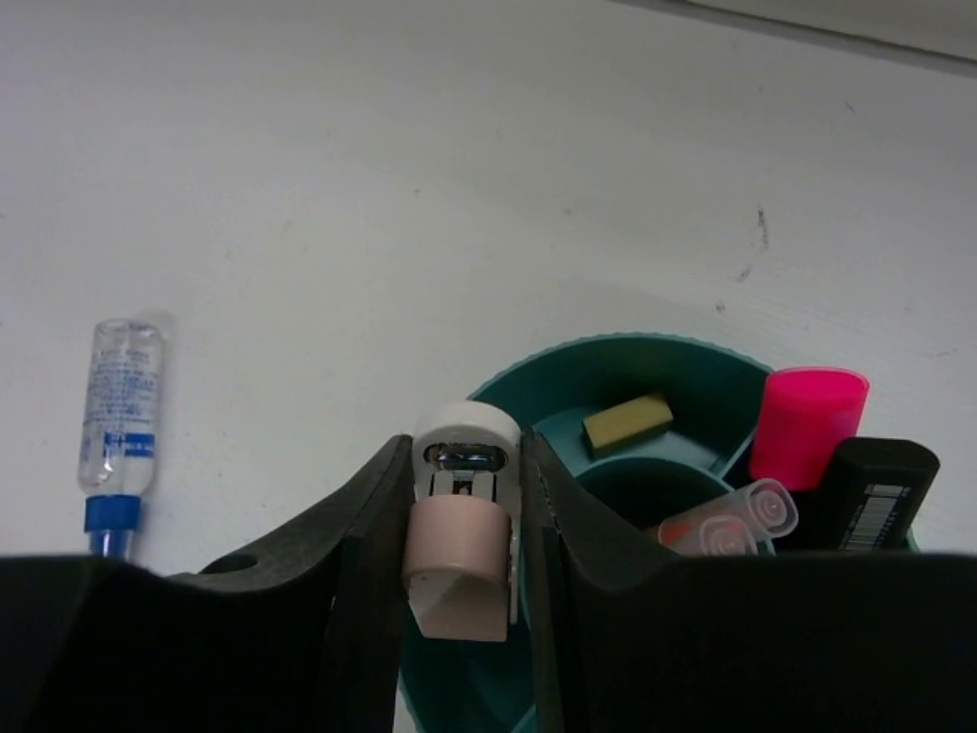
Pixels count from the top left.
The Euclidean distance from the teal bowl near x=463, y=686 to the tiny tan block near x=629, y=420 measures 10 cm.
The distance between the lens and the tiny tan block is 22 cm.
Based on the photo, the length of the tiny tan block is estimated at 3 cm.
